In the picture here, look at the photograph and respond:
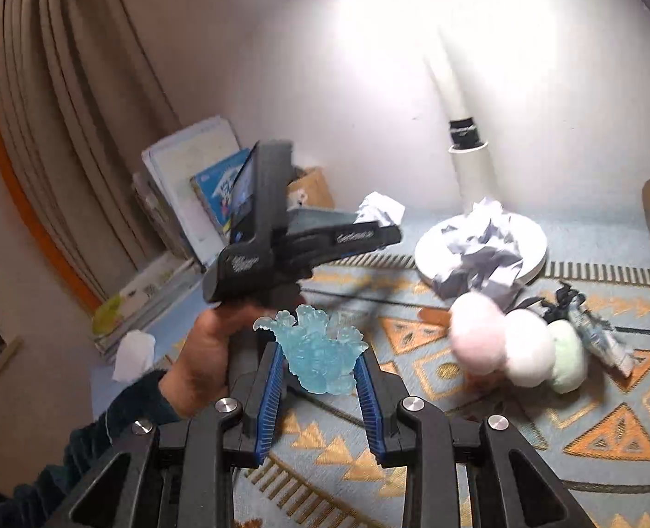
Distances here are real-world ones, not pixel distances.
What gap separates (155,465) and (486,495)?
0.286 ft

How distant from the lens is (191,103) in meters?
0.642

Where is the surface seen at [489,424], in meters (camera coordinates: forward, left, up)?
(0.064, -0.048, -0.046)

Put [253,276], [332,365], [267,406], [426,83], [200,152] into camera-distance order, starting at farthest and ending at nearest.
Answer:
1. [200,152]
2. [426,83]
3. [253,276]
4. [332,365]
5. [267,406]

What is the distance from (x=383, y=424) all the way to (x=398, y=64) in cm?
42.9

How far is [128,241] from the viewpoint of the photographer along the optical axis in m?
0.759

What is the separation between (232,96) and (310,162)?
10.21 inches

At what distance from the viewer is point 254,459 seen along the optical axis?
0.063 meters

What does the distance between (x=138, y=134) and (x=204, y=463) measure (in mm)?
1015

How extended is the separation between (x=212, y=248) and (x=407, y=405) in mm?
618

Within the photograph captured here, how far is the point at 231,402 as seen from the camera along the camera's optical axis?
0.076 m

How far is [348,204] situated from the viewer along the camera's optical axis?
55.2 centimetres

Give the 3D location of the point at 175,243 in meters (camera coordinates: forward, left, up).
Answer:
(0.624, 0.356, 0.053)

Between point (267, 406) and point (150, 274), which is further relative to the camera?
point (150, 274)

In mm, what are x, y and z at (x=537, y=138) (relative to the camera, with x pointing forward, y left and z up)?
(260, -265, 159)

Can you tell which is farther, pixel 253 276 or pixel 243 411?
pixel 253 276

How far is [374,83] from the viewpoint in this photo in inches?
14.81

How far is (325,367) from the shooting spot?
11.8 cm

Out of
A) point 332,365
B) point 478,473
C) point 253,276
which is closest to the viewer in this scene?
point 478,473

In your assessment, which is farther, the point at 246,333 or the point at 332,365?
the point at 246,333

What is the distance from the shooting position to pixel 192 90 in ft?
2.005

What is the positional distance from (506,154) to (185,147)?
0.612 meters

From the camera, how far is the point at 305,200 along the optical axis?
535mm
